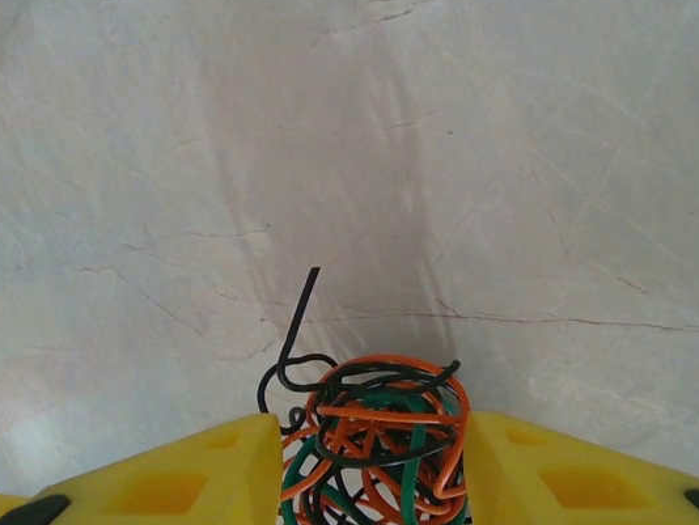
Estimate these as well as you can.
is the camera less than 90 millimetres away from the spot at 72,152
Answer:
Nope.
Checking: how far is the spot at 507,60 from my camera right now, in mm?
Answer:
115 millimetres.
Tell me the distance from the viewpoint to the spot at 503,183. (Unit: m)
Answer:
0.124 metres.
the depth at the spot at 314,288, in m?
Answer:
0.168 metres.
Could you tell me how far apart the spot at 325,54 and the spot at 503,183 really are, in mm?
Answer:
62 millimetres.
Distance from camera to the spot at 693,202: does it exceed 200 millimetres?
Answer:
Nope.
